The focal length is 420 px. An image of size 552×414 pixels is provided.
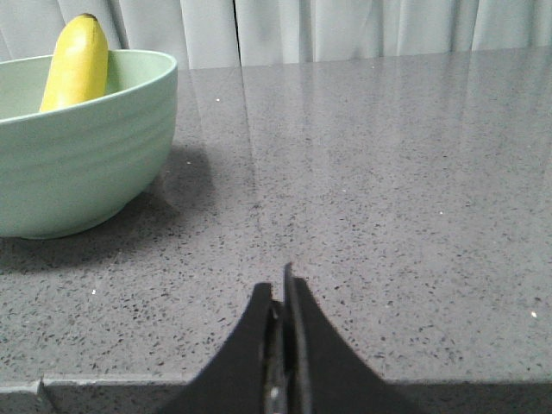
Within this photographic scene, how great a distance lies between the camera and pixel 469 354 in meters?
0.186

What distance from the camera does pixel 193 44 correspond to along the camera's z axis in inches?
28.70

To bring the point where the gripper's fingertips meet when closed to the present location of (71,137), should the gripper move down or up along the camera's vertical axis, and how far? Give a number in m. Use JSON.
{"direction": "up", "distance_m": 0.063}

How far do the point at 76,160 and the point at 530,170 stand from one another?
12.52 inches

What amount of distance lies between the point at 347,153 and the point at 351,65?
0.357 m

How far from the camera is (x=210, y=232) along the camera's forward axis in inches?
11.21

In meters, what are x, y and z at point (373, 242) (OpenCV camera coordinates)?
(0.061, 0.028, 0.262)

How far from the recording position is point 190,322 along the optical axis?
0.215 metres

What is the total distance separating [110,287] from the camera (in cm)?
24.2

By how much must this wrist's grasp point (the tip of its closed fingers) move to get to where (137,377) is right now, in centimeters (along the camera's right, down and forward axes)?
(-6.3, 4.8, 7.2)

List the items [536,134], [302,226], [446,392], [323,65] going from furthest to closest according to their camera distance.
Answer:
[323,65] → [536,134] → [302,226] → [446,392]

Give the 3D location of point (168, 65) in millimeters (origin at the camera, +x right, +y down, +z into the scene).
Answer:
(-77, -97, 315)

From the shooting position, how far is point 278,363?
94 millimetres

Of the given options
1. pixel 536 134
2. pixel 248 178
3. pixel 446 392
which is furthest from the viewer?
pixel 536 134

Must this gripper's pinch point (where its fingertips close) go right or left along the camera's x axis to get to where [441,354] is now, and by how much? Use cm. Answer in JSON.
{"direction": "right", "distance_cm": 7.0}

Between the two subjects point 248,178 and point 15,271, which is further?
point 248,178

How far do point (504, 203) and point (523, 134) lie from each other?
13.5 cm

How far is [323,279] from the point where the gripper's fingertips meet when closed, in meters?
0.122

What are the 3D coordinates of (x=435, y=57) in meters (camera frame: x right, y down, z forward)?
(0.259, -0.224, 0.686)

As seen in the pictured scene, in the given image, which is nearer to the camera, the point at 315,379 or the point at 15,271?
the point at 315,379

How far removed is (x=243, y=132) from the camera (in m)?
0.449

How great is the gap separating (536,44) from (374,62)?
0.273 metres

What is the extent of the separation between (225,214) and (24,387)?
15.5cm

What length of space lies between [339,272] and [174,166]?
8.04 inches

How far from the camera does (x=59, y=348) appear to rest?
20.6cm

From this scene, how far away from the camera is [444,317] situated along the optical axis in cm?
20.5

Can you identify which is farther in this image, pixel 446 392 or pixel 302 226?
pixel 302 226
